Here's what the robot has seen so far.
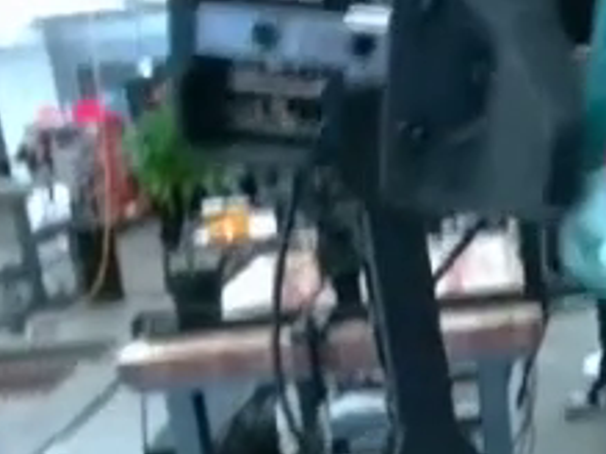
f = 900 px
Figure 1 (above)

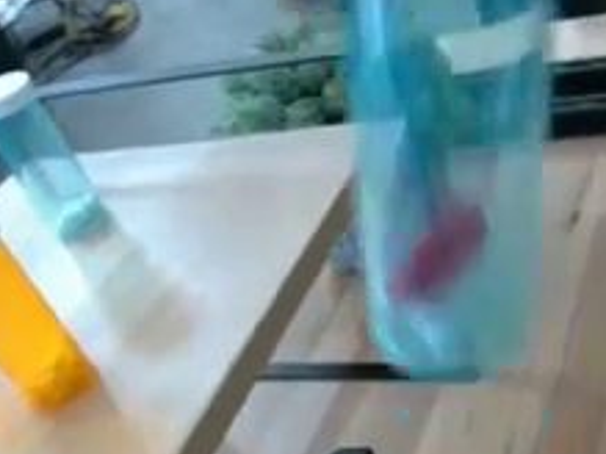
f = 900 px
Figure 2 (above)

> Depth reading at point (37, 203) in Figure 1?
5.9 m
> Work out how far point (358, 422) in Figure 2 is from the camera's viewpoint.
0.5 m
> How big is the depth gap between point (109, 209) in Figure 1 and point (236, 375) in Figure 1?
4.2 m
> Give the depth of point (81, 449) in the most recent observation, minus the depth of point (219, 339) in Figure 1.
-1.5 m
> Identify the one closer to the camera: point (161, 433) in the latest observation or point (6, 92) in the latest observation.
point (161, 433) in the latest observation
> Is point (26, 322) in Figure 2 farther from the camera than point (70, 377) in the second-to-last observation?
no
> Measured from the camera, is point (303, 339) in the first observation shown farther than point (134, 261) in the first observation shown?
no
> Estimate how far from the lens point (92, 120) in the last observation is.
3.5 m
